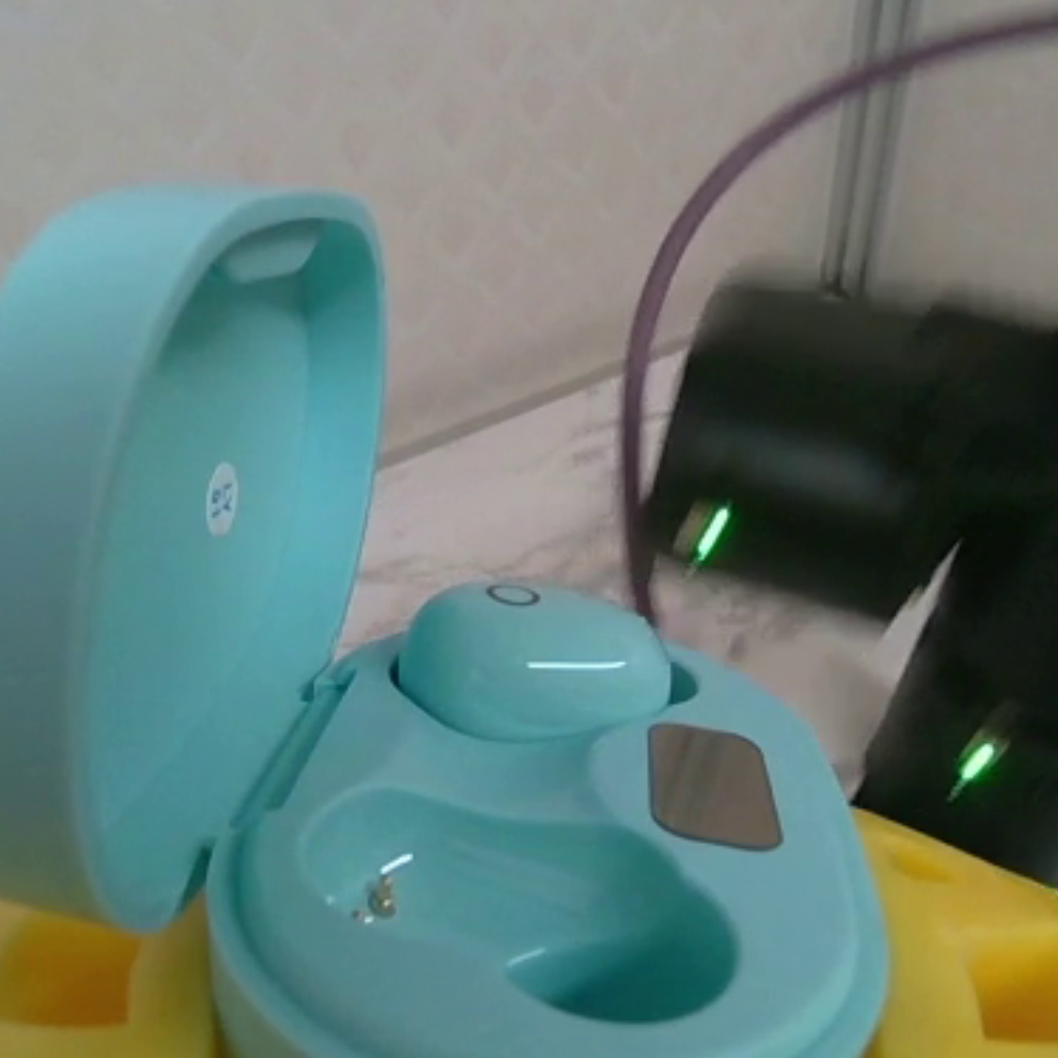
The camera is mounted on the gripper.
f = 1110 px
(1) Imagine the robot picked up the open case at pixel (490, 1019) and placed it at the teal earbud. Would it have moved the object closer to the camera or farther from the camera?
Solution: Farther
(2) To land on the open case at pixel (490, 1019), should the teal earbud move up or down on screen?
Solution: Down
